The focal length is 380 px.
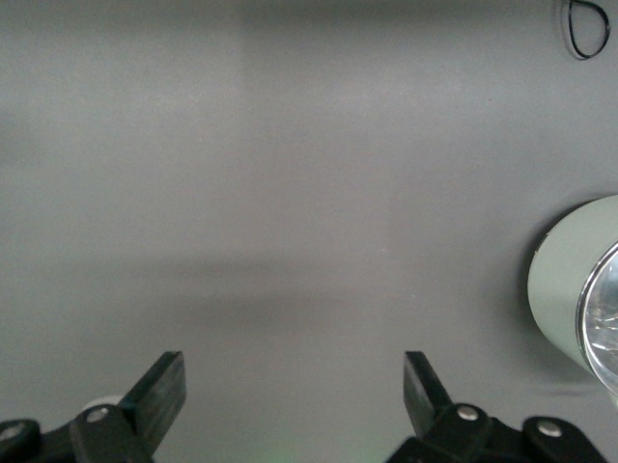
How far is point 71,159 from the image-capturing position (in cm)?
54.9

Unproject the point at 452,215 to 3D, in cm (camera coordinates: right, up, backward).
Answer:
(20.3, 2.5, -53.7)

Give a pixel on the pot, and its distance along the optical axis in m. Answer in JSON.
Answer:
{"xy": [579, 294], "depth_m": 0.423}

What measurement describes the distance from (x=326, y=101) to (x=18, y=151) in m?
0.462

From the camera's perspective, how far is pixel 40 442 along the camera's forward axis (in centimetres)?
9.9

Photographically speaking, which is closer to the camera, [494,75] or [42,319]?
[494,75]

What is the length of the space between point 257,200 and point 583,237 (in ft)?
1.403

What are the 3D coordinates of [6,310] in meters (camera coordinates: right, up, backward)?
(-0.500, -0.127, -0.606)

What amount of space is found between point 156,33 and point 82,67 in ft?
0.389

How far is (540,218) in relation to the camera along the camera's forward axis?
20.90 inches

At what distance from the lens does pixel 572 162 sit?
513mm

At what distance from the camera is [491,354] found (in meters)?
0.578

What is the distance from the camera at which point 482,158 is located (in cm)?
51.9

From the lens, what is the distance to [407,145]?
520 mm

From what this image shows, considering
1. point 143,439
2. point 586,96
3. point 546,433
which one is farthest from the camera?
point 586,96

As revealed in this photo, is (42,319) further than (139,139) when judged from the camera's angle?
Yes

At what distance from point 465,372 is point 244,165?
0.468m

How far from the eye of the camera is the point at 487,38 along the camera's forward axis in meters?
0.487
